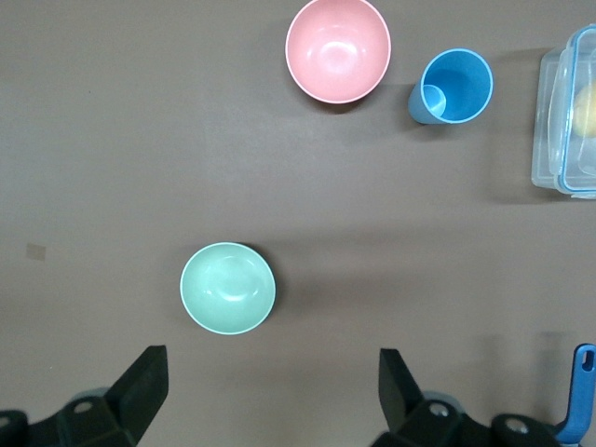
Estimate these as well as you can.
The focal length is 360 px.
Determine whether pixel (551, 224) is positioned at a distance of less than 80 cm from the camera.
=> yes
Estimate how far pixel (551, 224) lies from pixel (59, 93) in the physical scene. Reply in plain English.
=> The Euclidean distance from pixel (59, 93) to pixel (551, 224) measures 75.9 cm.
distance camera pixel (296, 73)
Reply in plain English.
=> Judging by eye, pixel (296, 73) is 48.0 cm from the camera.
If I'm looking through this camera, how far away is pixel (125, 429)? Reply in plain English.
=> From the viewpoint of this photo, pixel (125, 429) is 11.2 cm away.
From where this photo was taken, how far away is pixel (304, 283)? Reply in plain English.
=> The distance between the camera and pixel (304, 283) comes out to 55.8 cm.
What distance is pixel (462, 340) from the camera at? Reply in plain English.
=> The depth of pixel (462, 340) is 56.3 cm.
